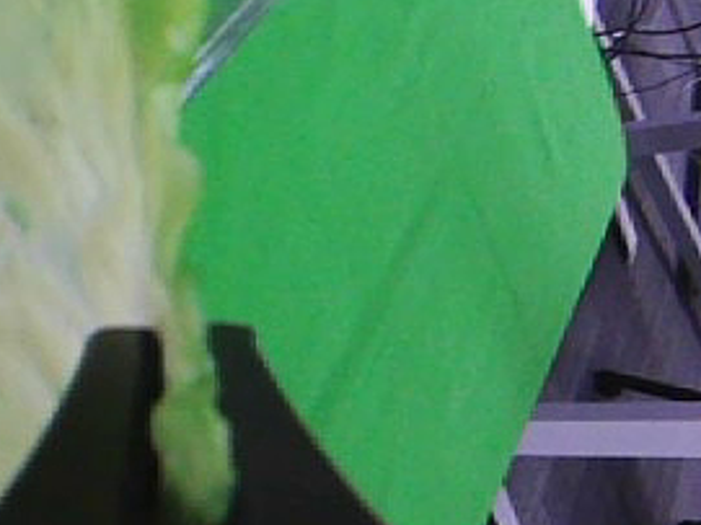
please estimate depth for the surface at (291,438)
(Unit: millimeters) 98 mm
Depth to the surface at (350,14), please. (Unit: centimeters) 44.0 cm
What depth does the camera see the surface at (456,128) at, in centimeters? 50.5 cm
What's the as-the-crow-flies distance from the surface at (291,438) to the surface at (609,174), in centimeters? 57.5 cm
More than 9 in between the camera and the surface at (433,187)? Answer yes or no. yes
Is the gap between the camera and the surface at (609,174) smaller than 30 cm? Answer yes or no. no
